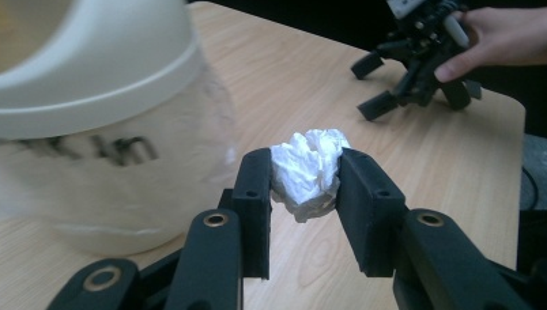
how far away is the crumpled white paper wad from the camera in this shot
Measure in m. If something is missing from the image, reply 'n/a'.
0.102
For this image, determine the depth of the bin located at [87, 108]. Measure in m. If something is missing from the image, reply 'n/a'.
0.126
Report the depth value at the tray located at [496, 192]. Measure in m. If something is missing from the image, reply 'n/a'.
n/a
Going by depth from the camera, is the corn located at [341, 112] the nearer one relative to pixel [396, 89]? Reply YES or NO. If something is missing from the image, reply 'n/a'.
n/a
